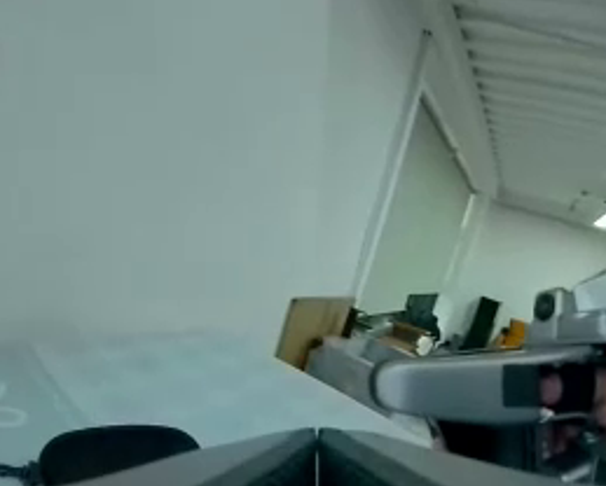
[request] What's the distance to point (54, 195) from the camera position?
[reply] Approx. 68.7 centimeters
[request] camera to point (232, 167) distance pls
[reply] Approx. 108.2 centimeters
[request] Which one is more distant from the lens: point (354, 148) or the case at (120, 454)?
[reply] Point (354, 148)
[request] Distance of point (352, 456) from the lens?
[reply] Approx. 8.5 centimeters
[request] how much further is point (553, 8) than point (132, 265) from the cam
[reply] Approx. 59.1 centimeters
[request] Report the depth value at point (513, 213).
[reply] Approx. 463.2 centimeters
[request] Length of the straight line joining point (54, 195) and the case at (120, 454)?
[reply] Approx. 61.8 centimeters
